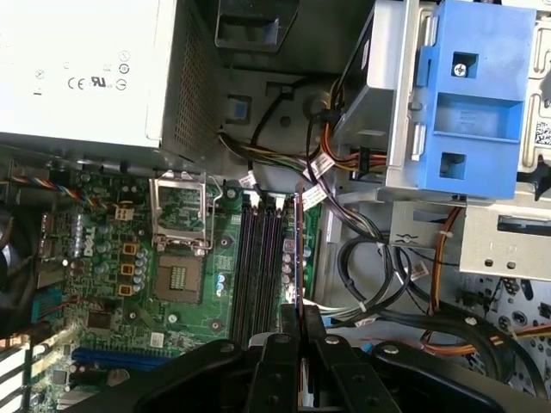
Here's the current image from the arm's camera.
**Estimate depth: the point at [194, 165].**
approx. 23.6 centimetres

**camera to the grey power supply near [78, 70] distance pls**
approx. 15.9 centimetres

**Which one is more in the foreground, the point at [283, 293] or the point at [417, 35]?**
the point at [417, 35]

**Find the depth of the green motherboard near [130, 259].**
approx. 30.3 centimetres

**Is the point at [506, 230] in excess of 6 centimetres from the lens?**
yes

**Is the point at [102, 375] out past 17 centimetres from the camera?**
yes

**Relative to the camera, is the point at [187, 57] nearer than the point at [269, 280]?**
yes

